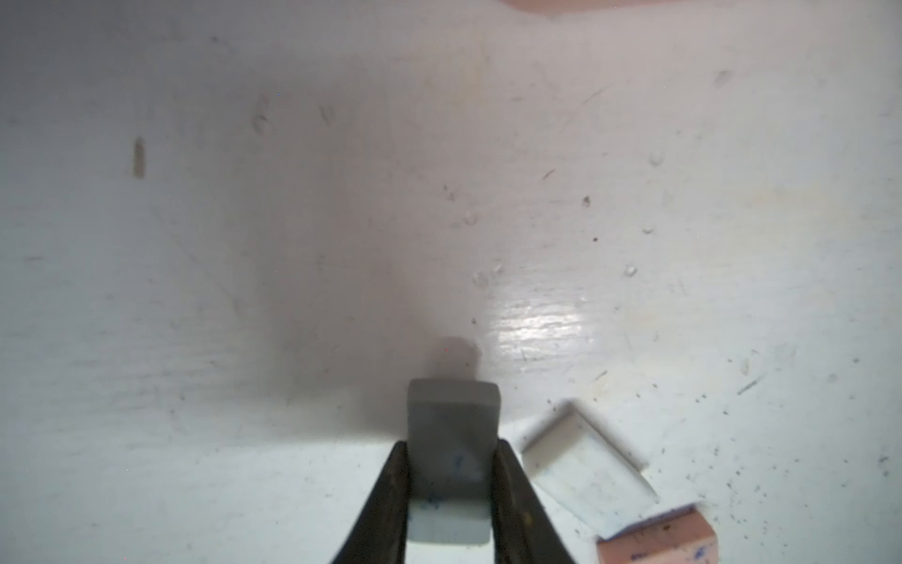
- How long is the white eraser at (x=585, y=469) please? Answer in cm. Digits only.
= 4.9
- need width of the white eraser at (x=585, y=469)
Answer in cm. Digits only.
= 2.6
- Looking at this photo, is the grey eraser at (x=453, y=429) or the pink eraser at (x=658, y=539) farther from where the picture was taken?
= pink eraser
